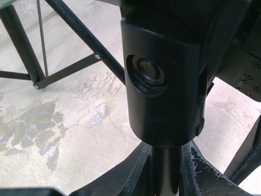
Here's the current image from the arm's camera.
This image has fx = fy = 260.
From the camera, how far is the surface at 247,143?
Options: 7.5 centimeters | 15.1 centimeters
15.1 centimeters
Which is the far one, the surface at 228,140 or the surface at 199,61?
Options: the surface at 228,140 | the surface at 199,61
the surface at 228,140
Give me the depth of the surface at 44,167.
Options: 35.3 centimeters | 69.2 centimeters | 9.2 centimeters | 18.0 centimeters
35.3 centimeters
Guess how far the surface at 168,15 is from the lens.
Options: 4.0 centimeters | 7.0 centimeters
7.0 centimeters
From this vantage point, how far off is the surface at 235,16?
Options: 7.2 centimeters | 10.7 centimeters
10.7 centimeters
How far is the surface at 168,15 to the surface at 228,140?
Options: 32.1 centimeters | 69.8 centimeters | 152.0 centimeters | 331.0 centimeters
32.1 centimeters
